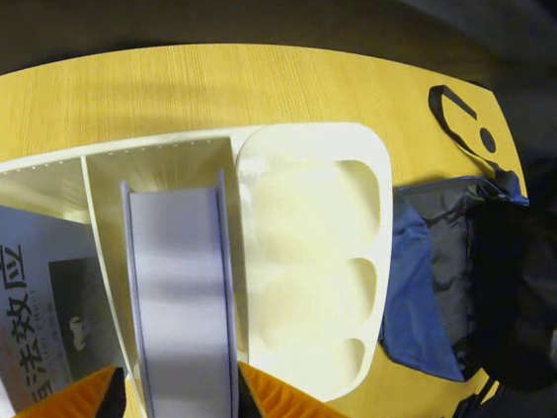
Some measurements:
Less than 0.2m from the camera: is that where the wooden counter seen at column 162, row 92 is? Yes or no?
no

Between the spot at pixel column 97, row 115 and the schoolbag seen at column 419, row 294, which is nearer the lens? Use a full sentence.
Weighing the schoolbag seen at column 419, row 294 against the spot at pixel column 97, row 115 for camera distance, the nearer is the spot at pixel column 97, row 115.

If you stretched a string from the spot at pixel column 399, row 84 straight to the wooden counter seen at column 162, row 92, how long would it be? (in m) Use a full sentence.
The spot at pixel column 399, row 84 and the wooden counter seen at column 162, row 92 are 0.353m apart.

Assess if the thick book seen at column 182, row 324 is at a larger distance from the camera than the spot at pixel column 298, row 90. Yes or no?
no

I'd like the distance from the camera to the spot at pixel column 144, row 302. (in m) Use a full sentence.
The scene depth at the spot at pixel column 144, row 302 is 0.106m.

